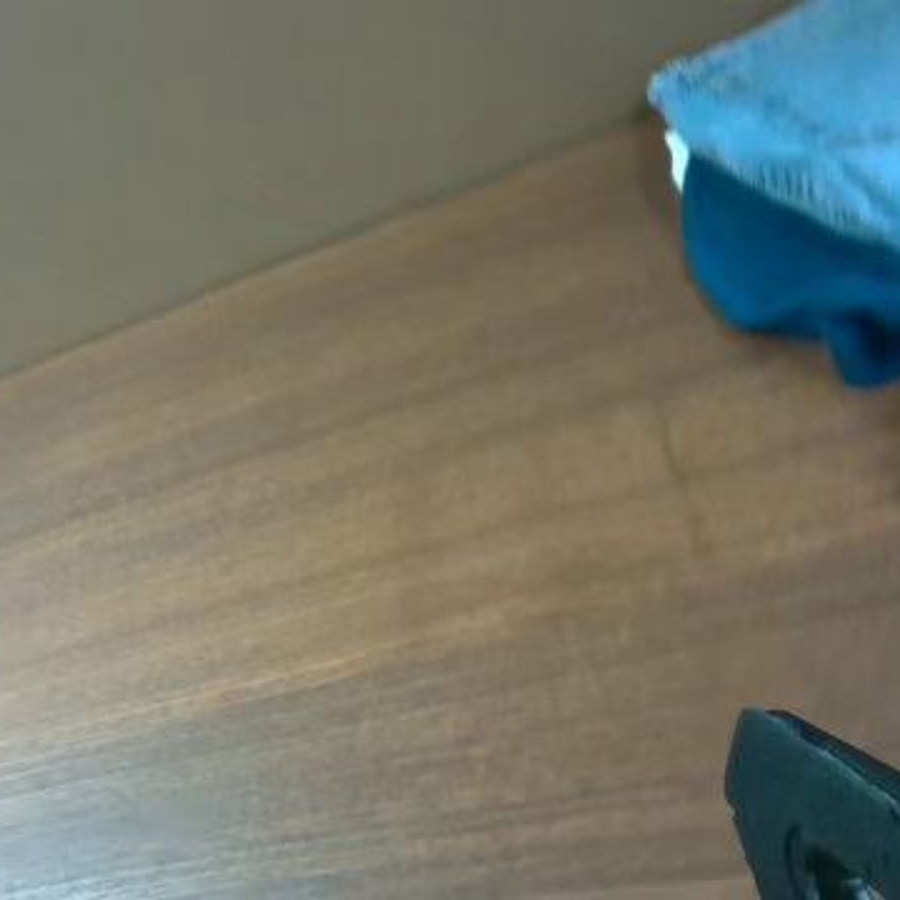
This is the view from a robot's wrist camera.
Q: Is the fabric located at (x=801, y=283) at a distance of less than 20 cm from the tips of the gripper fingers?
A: no
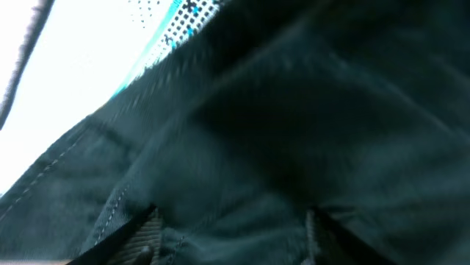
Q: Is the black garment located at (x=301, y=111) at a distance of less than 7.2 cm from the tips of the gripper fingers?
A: yes
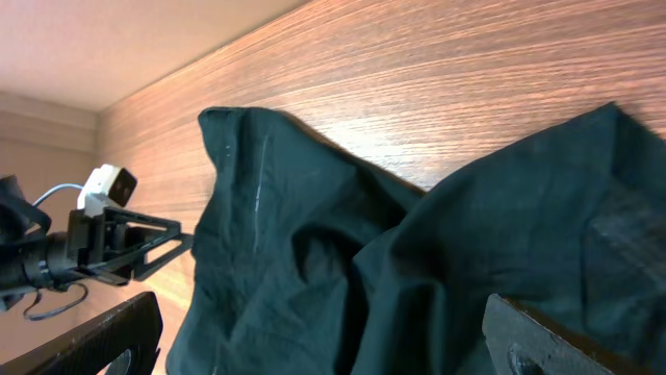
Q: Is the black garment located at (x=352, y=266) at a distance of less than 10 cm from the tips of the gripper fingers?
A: no
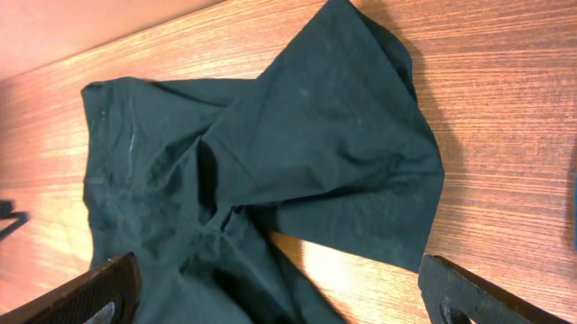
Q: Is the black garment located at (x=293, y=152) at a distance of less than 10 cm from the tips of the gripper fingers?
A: no
